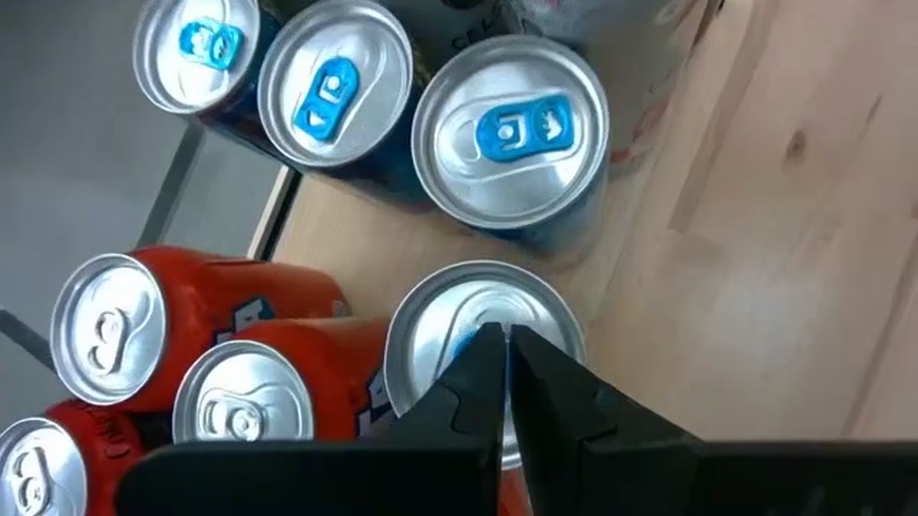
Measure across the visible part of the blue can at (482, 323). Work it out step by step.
Real span ≈ 4.8 cm
Endpoints: (384, 352), (564, 300)
Span in pixels = √((564 − 384)² + (352 − 300)²) = 187 px
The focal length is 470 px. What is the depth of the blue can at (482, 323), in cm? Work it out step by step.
Depth = focal length × real span ÷ span in pixels = 470 × 4.8 ÷ 187 = 12.1 cm
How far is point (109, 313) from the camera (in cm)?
16.5
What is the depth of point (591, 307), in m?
0.238
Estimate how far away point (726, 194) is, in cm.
26.7
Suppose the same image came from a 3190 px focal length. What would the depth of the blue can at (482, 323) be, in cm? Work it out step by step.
Depth = focal length × real span ÷ span in pixels = 3190 × 4.8 ÷ 187 = 81.9 cm
